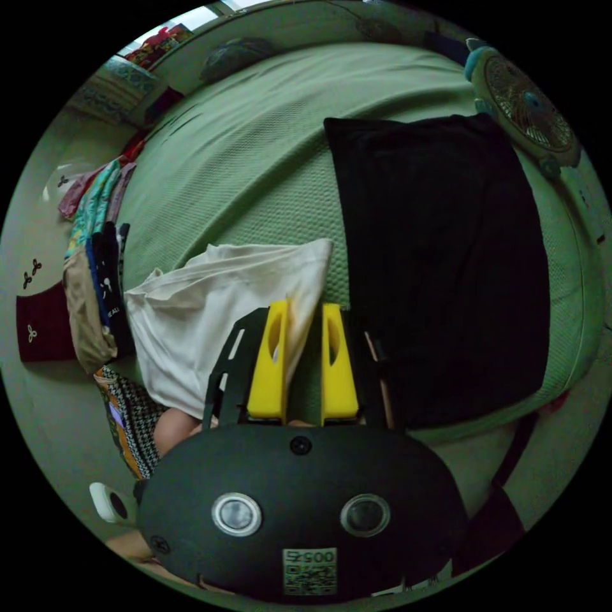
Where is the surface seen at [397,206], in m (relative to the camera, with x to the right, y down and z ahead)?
(0.101, -0.120, 0.170)

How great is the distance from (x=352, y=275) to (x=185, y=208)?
0.373m

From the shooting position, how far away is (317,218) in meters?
0.209

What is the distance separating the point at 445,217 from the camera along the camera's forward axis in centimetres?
15.4

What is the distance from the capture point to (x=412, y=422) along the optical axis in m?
0.166

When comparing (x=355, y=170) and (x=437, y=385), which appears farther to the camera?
(x=355, y=170)

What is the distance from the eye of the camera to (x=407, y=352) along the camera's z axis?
17.2cm

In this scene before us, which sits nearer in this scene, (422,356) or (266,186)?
(422,356)

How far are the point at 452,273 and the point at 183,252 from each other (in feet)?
1.349

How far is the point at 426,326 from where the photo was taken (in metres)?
0.166

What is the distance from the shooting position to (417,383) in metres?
0.164

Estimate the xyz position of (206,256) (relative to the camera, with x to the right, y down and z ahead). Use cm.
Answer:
(-16.5, -8.7, 25.2)

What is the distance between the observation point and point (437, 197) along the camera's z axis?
155mm

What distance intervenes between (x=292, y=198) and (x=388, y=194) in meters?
0.128

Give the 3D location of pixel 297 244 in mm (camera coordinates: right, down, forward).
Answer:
(-15, -83, 216)

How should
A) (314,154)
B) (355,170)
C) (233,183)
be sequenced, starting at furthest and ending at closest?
(233,183), (314,154), (355,170)

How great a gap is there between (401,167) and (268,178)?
188mm

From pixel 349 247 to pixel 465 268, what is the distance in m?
0.137

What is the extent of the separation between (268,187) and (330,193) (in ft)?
0.324

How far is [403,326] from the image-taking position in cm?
17.4

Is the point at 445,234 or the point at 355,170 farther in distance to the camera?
the point at 355,170

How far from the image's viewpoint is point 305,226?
0.213 m

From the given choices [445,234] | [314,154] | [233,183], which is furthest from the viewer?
[233,183]
